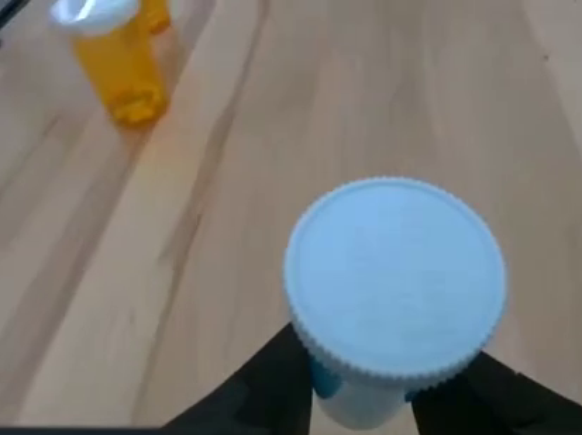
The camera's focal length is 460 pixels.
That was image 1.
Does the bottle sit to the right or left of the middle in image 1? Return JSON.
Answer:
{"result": "left"}
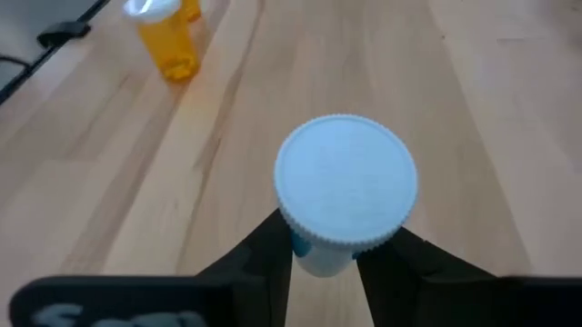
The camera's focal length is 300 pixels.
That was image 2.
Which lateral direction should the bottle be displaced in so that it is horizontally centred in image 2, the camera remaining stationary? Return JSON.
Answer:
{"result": "right"}
